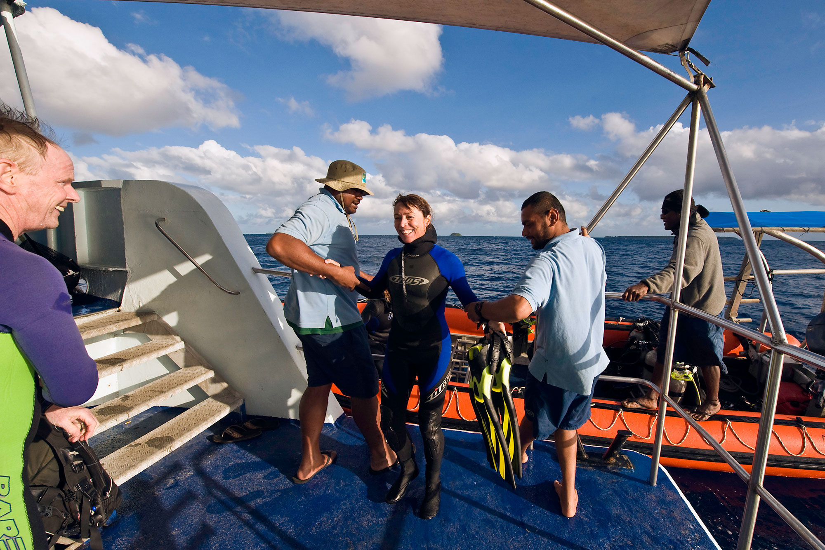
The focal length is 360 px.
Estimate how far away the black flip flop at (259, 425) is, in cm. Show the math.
Endpoints: (243, 423), (279, 425)
Real span ≈ 26.6 cm
Span in the image = √((279 − 243)² + (425 − 423)²) = 36 px
Distance = focal length × real span / span in the image = 360 × 26.6 / 36 = 266.0 cm
